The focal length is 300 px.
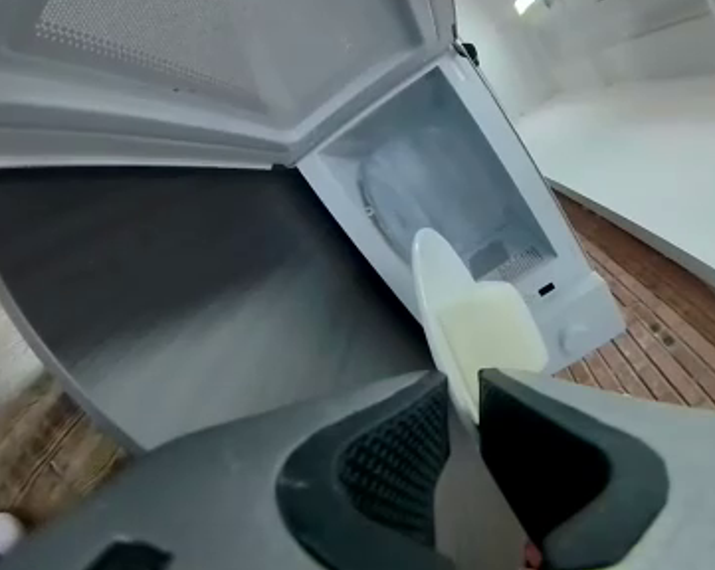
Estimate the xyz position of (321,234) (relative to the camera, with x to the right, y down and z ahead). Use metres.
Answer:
(-0.044, -0.059, 0.366)

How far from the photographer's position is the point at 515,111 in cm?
361.0

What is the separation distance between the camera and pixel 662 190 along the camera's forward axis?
77.3 centimetres

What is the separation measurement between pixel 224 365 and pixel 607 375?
999 millimetres

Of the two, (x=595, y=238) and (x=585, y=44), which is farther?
(x=585, y=44)

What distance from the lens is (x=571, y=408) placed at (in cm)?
6.7

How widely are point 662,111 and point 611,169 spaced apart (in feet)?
2.477

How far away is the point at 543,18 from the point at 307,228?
4566mm

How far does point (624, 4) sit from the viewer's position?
1171 mm

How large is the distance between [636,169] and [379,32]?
5.328 ft

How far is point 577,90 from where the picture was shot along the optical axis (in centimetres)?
278.9

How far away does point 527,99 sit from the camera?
3457 millimetres

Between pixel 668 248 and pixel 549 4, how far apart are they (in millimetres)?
3671

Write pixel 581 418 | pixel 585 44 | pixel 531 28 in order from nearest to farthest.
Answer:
1. pixel 581 418
2. pixel 585 44
3. pixel 531 28

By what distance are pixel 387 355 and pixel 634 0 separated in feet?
10.962

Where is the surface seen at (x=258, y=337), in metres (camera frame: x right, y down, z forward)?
(-0.071, 0.038, 0.227)

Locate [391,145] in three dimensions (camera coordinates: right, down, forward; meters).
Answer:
(0.056, -0.276, 0.556)

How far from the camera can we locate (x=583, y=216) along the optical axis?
1277 millimetres

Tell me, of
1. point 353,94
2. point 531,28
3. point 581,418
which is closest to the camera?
point 581,418

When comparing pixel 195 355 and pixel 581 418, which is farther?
pixel 195 355

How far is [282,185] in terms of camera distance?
1.134ft

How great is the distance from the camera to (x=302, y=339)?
10.30 inches

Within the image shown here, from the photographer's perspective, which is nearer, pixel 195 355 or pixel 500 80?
pixel 195 355
